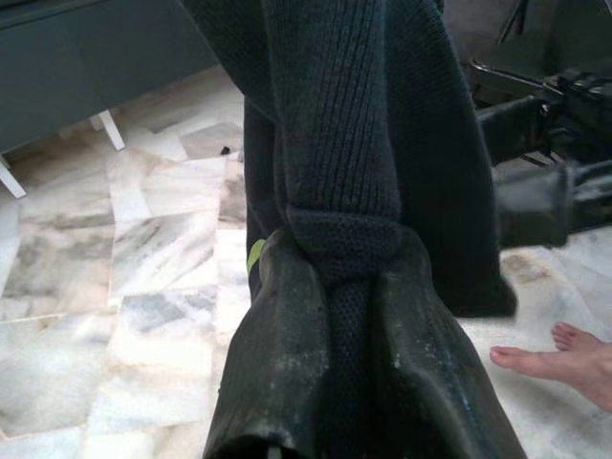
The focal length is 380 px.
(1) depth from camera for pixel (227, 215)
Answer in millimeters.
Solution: ~1196 millimeters.
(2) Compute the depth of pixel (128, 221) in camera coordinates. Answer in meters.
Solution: ~1.214 meters.
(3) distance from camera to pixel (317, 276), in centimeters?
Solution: ~7.0 centimeters.
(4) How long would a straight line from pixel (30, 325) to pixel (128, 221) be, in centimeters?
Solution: ~39.0 centimeters.
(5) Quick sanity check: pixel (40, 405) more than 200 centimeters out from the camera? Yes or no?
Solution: No.
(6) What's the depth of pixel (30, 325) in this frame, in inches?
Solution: ~38.4 inches.
